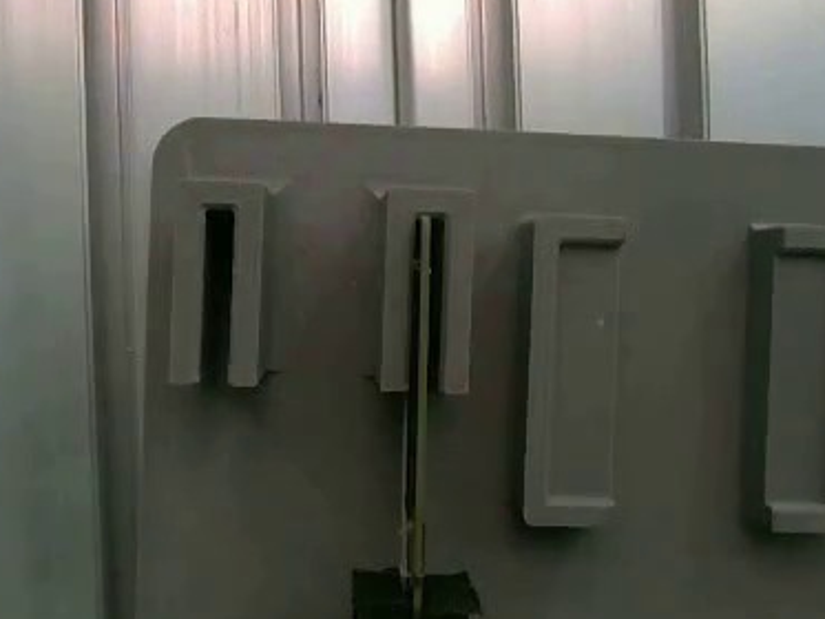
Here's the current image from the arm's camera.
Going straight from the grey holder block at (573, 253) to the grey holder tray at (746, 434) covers 5.1 cm.
